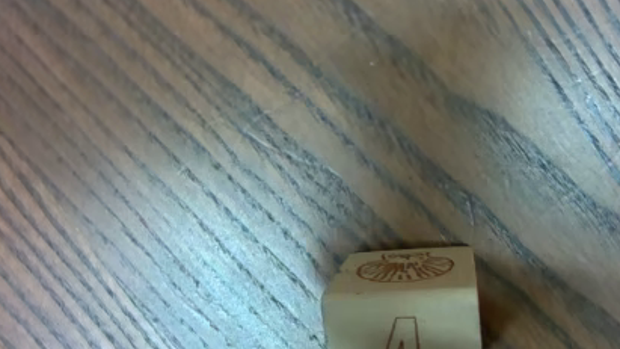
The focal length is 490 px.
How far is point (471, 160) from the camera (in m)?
0.115
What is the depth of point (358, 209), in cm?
12.1
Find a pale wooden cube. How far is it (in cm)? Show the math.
Location: (400, 301)
Opposite edges: (328, 346), (480, 336)
Size in pixels = √((480 - 328)² + (346 - 336)²) = 152 px
True size ≈ 2.9 cm
Depth = focal length × true size / size in pixels = 490 × 2.9 / 152 = 9.3 cm
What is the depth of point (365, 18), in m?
0.112
